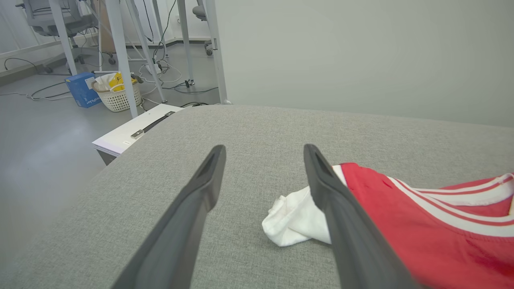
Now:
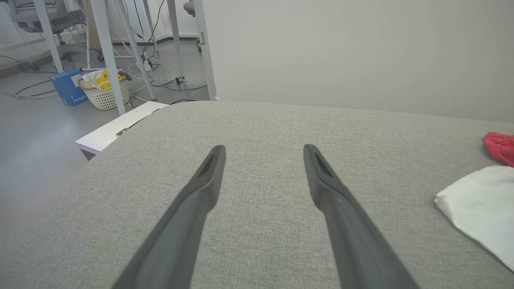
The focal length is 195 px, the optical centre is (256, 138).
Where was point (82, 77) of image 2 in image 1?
[95, 79]
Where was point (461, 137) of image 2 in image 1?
[468, 142]
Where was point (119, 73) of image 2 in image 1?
[132, 76]
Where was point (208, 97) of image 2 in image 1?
[218, 100]
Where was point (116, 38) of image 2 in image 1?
[127, 41]
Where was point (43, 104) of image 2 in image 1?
[58, 105]
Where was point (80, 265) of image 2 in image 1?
[115, 256]
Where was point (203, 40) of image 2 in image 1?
[216, 46]
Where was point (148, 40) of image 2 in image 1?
[158, 43]
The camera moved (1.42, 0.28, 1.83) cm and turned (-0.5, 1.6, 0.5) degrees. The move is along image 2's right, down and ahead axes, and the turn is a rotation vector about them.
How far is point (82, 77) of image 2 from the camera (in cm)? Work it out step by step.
Match in image 1: (95, 79)
Lens distortion: too large to triangulate
Depth ≈ 119.9 cm
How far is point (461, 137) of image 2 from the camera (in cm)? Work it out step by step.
Match in image 1: (468, 142)
Lens distortion: too large to triangulate
Depth ≈ 28.8 cm
